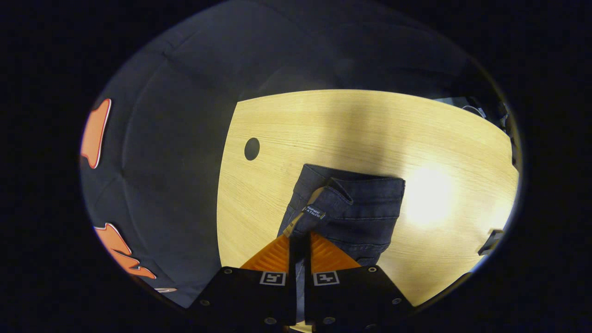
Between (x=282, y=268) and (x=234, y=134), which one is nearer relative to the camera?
(x=282, y=268)

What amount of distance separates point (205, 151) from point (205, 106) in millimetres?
136

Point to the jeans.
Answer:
(365,208)

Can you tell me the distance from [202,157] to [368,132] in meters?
0.386

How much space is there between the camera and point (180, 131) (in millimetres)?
261

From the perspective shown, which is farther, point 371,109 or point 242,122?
point 242,122

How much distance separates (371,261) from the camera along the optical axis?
0.149m

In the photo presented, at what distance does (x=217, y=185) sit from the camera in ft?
1.313

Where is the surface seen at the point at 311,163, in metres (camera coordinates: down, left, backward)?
(-0.012, -0.023, -0.233)

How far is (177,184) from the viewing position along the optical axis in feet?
0.936

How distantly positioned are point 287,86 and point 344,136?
0.429 m

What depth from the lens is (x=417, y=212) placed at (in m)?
0.139

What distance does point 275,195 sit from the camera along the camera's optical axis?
26.8cm

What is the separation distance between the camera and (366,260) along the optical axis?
151 mm

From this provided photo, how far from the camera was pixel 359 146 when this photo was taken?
0.637ft

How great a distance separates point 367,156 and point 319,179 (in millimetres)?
79

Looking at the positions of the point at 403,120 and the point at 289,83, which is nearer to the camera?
the point at 403,120

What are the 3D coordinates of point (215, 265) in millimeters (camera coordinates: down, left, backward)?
(462, 348, -438)
